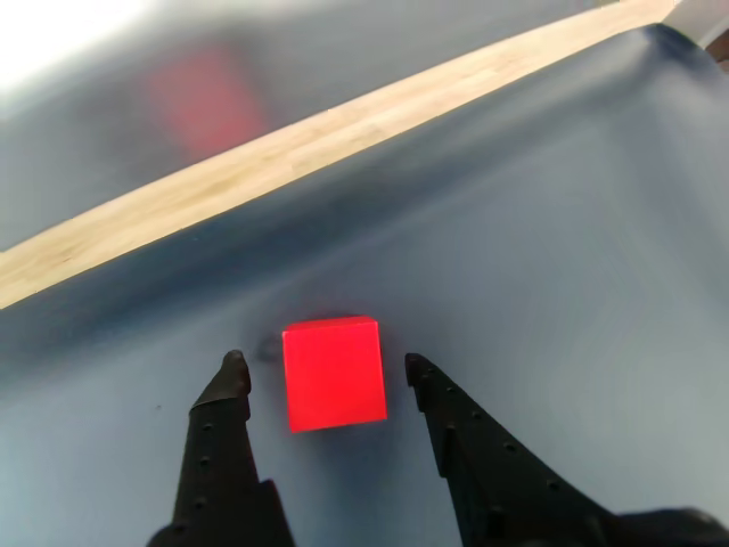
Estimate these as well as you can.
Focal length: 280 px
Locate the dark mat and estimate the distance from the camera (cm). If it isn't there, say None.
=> (570, 286), 13.8 centimeters
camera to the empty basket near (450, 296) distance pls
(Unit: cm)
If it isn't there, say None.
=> None
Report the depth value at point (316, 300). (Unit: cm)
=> 13.3
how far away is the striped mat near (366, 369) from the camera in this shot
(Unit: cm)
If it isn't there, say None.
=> None
